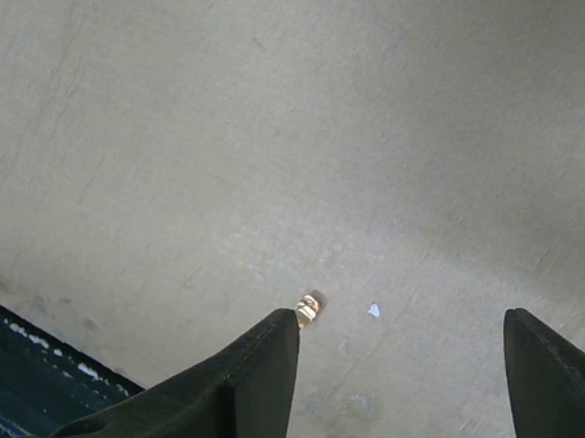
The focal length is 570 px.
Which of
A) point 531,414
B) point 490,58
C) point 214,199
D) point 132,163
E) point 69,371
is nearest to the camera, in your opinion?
point 531,414

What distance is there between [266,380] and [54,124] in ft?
0.80

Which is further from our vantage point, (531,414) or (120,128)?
(120,128)

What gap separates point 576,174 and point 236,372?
15.6 cm

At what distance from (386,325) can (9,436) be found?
0.24 metres

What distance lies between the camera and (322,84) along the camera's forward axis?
24.4 centimetres

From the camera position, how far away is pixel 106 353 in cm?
32.1

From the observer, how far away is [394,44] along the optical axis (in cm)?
22.7

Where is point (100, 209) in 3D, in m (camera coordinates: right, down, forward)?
(-0.093, -0.004, 0.310)

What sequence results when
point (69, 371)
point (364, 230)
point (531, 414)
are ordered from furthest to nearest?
point (69, 371) → point (364, 230) → point (531, 414)

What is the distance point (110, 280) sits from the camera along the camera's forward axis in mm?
313

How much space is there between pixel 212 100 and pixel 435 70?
10.3 cm

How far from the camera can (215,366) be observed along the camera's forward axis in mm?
107

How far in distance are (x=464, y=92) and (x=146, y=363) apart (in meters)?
0.21

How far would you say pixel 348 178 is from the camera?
0.24 metres

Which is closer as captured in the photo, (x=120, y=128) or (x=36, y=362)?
(x=120, y=128)

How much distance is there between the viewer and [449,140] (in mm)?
220

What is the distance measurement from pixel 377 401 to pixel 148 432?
0.624 ft

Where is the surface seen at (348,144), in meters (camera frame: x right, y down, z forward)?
(0.024, -0.031, 0.241)

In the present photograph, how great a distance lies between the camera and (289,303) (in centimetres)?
26.3

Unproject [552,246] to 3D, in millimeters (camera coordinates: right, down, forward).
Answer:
(99, 10, 204)

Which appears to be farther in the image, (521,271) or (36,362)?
(36,362)

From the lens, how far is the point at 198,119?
0.28 m
